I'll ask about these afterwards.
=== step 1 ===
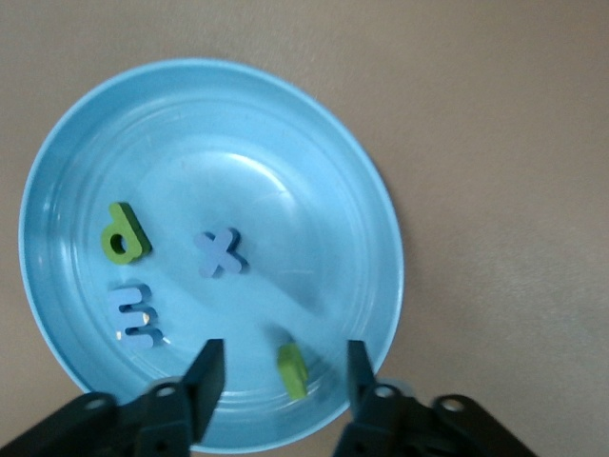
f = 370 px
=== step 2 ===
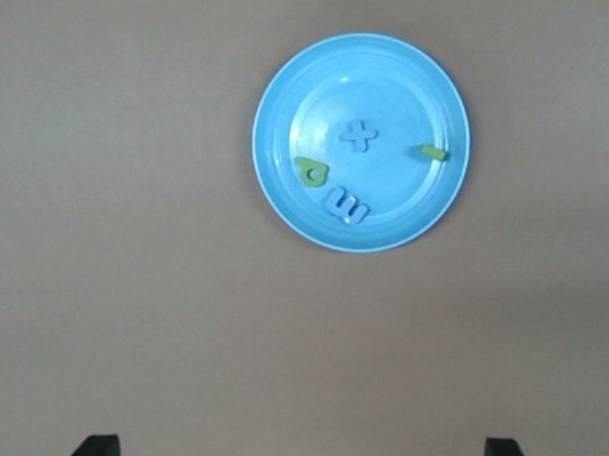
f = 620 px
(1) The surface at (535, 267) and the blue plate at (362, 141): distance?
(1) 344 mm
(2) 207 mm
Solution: 2
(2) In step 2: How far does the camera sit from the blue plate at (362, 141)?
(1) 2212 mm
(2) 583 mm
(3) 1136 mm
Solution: 2
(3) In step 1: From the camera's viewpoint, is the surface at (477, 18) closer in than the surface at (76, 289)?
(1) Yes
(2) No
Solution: 1
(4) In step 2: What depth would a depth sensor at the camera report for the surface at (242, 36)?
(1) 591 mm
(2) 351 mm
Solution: 1
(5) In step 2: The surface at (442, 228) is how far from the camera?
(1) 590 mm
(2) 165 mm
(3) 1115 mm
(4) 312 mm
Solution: 1
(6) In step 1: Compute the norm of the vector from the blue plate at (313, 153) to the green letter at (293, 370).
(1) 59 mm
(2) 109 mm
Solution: 2
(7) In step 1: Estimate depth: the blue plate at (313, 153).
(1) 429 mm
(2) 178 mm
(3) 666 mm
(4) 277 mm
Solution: 2
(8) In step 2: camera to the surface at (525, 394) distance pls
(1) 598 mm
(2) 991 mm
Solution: 1
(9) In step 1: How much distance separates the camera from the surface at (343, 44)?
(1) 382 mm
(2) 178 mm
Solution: 2
